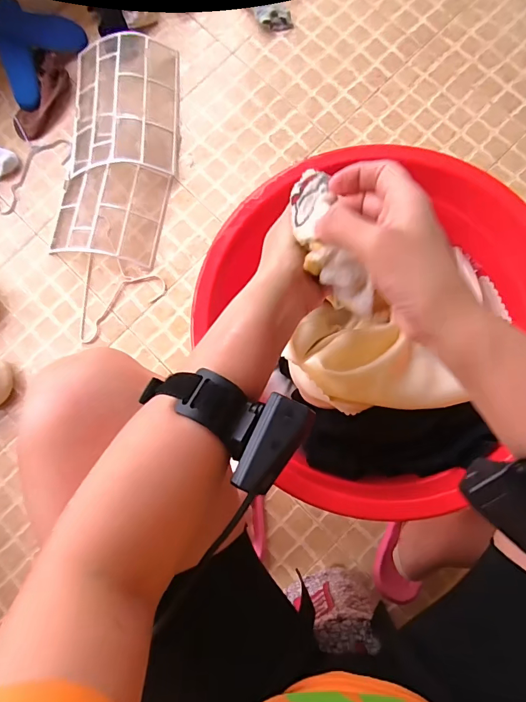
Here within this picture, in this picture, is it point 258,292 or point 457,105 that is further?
point 457,105

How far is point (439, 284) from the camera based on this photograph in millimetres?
245

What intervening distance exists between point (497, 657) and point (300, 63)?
3.680 ft

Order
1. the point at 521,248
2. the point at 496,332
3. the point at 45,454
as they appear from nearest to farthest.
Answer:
the point at 496,332
the point at 45,454
the point at 521,248

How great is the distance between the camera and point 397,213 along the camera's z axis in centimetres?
26.8

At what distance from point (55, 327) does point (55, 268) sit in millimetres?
129

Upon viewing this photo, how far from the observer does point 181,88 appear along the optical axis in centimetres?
99.0

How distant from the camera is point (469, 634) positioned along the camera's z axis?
1.225 feet

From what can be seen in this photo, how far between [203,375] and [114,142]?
81.0 cm

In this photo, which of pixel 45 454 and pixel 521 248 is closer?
pixel 45 454

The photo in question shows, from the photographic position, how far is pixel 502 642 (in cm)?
36.0

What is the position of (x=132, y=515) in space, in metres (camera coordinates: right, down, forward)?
(-0.078, 0.099, 0.243)

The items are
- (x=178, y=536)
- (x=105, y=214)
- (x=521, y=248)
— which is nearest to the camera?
(x=178, y=536)

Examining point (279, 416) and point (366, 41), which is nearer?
point (279, 416)

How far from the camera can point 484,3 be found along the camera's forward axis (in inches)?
39.11

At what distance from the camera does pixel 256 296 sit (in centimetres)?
32.0

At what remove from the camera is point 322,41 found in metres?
0.991

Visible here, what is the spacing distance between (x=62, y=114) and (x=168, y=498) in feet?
3.490

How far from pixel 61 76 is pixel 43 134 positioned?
13.3cm

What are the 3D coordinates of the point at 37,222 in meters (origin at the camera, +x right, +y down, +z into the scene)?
(-0.500, -0.281, 0.957)

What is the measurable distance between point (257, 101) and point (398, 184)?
834 mm

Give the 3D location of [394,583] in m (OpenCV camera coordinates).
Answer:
(0.222, 0.395, 0.672)

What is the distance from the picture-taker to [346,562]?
2.516 ft
